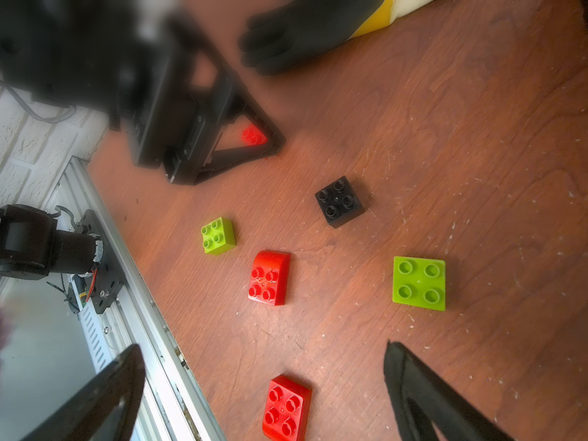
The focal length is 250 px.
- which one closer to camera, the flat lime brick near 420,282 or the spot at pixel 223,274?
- The flat lime brick near 420,282
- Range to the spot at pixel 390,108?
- 24.1 centimeters
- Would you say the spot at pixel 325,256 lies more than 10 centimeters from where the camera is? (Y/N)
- Y
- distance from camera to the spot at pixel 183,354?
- 28.6 centimeters
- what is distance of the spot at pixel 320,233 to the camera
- 24.6 centimeters
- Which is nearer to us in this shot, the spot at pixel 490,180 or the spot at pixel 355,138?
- The spot at pixel 490,180
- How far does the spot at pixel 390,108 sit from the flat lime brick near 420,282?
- 14.6 centimeters
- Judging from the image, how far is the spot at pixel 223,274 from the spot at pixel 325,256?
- 12.1 centimeters
